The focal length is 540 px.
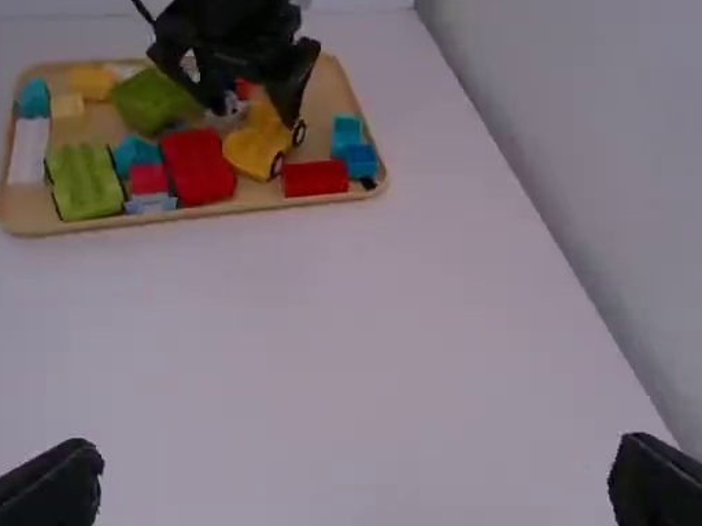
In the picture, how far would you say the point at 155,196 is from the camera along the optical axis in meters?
0.51

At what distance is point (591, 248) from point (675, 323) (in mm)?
115

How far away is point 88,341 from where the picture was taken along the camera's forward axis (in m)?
0.43

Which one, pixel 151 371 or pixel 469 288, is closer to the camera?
pixel 151 371

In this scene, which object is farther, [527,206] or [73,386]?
[527,206]

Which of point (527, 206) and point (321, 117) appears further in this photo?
point (321, 117)

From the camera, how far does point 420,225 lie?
549 mm

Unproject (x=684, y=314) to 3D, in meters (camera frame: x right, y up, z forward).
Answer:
(0.276, -0.043, 0.439)

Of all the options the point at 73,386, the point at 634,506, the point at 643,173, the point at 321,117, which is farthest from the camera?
the point at 321,117

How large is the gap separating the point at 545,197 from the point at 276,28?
0.35 metres

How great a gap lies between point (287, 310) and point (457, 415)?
0.17 m

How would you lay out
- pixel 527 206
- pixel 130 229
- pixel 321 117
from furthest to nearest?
pixel 321 117, pixel 527 206, pixel 130 229

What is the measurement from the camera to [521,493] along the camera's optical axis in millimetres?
391

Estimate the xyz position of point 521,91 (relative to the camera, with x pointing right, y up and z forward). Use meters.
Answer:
(0.197, 0.199, 0.621)

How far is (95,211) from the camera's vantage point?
49.0 centimetres

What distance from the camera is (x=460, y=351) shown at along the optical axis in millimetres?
462

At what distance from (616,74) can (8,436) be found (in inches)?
22.55

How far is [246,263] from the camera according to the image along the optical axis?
49.4 cm

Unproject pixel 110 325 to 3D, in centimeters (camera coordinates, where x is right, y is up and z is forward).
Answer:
(-19.7, -5.1, 44.0)

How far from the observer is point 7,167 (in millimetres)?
526

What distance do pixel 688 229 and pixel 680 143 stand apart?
6.9 centimetres

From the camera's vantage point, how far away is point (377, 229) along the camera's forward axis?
53.8 centimetres

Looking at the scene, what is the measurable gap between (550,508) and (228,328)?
0.936ft
